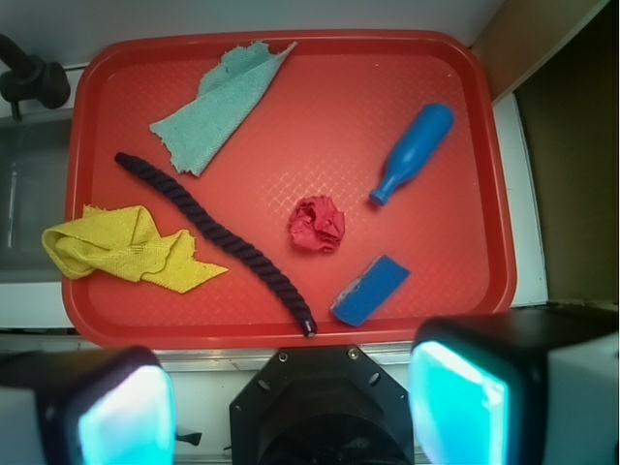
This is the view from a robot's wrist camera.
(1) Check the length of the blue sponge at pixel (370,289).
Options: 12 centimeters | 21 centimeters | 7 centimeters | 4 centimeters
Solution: 7 centimeters
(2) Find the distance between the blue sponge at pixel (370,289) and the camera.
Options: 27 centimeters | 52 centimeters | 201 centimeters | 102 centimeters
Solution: 27 centimeters
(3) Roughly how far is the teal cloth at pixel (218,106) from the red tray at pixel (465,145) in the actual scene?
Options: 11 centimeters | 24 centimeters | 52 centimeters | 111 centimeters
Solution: 24 centimeters
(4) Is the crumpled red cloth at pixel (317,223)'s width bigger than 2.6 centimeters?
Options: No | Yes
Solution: Yes
